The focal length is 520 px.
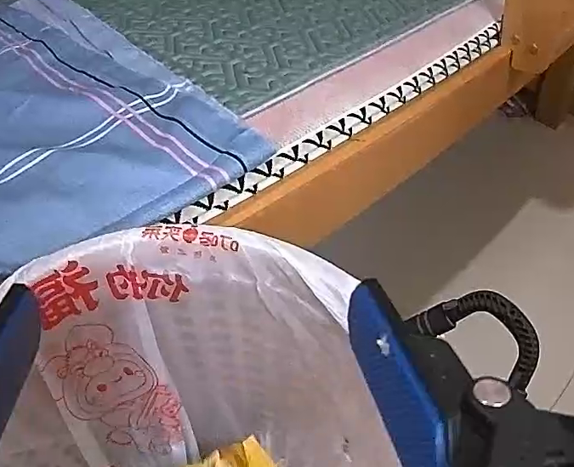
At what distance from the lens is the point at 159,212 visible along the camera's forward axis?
416 mm

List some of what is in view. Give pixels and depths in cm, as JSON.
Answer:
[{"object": "lined bin", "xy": [292, 284], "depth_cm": 29.7}]

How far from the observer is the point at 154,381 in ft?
1.121

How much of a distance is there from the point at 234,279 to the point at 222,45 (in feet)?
1.395

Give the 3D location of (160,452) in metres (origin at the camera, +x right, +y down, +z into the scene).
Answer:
(-0.091, 0.173, 0.374)

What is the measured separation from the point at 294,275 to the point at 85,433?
20.4cm

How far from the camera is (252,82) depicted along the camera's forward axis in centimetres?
56.1

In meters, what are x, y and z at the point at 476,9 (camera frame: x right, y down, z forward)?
(0.307, -0.330, 0.726)

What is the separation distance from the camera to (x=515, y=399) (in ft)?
0.261

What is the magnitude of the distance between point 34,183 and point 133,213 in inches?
4.05

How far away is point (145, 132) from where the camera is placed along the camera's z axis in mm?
484

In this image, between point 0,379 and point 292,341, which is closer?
point 0,379

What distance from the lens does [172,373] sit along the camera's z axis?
0.338m

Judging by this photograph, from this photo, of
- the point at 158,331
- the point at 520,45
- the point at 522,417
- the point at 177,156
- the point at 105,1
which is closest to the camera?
the point at 522,417

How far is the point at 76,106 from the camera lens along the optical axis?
1.670ft

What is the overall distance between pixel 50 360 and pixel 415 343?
28.6 cm

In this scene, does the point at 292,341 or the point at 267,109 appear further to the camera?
the point at 267,109

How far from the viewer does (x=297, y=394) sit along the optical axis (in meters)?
0.346
